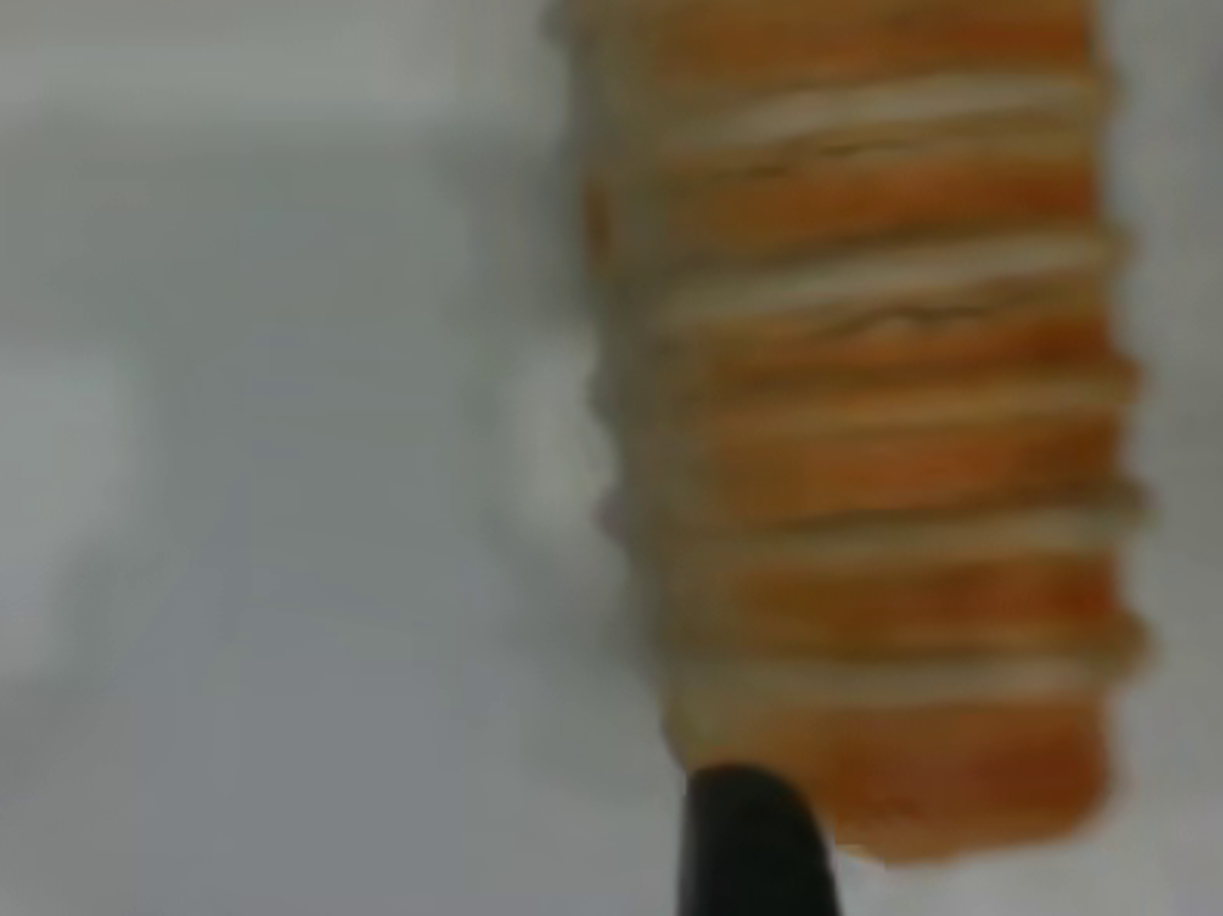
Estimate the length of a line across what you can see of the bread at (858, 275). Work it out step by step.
Actual size ≈ 6.4 cm
Endpoints: (597, 301), (1122, 250)
Size in pixels = √((1122 - 597)² + (301 - 250)²) = 527 px
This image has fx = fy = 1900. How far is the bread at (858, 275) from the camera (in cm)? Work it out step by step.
Depth = focal length × actual size / size in pixels = 1900 × 6.4 / 527 = 23.1 cm
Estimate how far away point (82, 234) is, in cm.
24.7
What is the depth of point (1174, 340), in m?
0.265
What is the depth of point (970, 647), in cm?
21.8
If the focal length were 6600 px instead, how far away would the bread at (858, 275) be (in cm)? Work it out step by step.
Depth = focal length × actual size / size in pixels = 6600 × 6.4 / 527 = 80.2 cm
